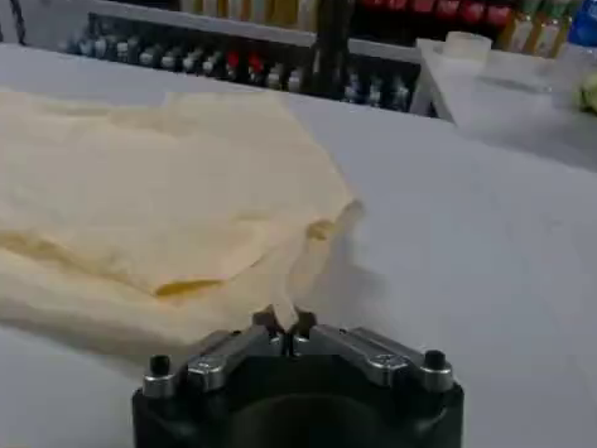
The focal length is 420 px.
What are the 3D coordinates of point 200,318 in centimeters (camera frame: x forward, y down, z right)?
(25.8, 5.9, -6.2)

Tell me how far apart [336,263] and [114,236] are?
17.2 centimetres

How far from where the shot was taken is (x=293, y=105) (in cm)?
58.9

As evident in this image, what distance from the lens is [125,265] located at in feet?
0.93

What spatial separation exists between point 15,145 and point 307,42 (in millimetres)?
1040

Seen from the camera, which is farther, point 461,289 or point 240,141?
point 240,141

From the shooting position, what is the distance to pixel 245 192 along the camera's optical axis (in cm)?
38.8

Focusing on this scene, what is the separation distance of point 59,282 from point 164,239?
0.08 m

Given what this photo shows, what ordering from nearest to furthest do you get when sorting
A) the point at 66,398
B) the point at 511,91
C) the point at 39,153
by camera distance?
the point at 66,398 < the point at 39,153 < the point at 511,91

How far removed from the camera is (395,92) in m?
1.34

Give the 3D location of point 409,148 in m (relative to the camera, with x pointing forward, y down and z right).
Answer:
(0.529, -0.094, 0.137)

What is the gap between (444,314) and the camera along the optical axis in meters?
0.30

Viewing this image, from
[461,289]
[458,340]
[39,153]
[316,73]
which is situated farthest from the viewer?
[316,73]

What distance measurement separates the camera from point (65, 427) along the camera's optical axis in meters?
0.20

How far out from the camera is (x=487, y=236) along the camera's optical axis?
395 mm

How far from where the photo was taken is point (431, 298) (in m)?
0.32

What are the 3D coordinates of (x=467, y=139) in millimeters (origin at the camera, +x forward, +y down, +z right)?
(581, -114, 228)

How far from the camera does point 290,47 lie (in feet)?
4.75

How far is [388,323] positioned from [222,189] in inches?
7.59

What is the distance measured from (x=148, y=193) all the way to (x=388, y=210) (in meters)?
0.22

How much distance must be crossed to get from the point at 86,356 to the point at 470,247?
31.3 centimetres

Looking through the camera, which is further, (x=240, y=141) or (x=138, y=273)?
(x=240, y=141)

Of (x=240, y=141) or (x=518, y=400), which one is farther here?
(x=240, y=141)
